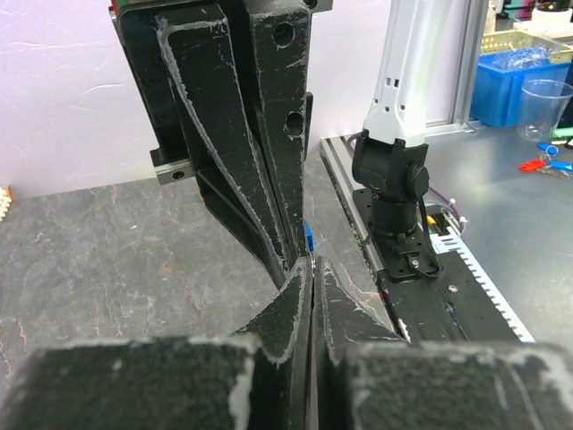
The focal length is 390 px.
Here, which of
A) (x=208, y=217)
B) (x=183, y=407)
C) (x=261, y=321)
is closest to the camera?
(x=183, y=407)

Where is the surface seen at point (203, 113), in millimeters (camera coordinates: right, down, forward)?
(-28, -35, 136)

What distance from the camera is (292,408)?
5.5 cm

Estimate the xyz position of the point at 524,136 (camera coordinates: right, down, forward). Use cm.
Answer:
(45.5, -15.0, 70.2)

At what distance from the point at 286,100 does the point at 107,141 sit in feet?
2.255

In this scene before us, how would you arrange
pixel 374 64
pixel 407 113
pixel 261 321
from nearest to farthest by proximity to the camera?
pixel 261 321 < pixel 407 113 < pixel 374 64

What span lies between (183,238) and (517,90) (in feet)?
2.141

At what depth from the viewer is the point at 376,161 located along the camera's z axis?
0.450 metres

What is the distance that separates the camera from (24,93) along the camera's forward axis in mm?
677

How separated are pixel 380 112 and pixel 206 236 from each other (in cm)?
31.0

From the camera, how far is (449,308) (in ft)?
1.391

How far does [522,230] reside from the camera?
0.511 m

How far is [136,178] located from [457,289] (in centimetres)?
62.8

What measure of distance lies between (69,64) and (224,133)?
25.65 inches

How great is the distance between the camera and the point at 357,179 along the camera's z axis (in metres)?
0.475

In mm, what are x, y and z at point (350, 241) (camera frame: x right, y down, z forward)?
(91, 37, 539)

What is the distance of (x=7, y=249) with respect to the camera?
0.618 m

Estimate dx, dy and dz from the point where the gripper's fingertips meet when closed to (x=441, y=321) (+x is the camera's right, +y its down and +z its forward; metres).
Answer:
(0.161, 0.099, 0.266)

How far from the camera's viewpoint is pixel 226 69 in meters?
0.131

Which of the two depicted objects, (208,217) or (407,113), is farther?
(208,217)

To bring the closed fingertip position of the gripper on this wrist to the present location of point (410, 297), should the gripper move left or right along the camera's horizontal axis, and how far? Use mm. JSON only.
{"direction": "right", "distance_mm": 136}

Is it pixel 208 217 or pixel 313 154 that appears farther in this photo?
pixel 313 154

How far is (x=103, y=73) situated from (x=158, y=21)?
0.636m

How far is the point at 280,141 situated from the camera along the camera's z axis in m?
0.150

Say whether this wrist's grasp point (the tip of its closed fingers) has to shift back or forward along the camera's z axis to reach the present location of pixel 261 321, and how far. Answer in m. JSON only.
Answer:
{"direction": "back", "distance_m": 0.061}

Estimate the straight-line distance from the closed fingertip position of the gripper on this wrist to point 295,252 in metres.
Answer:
0.015

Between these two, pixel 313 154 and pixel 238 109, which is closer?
pixel 238 109
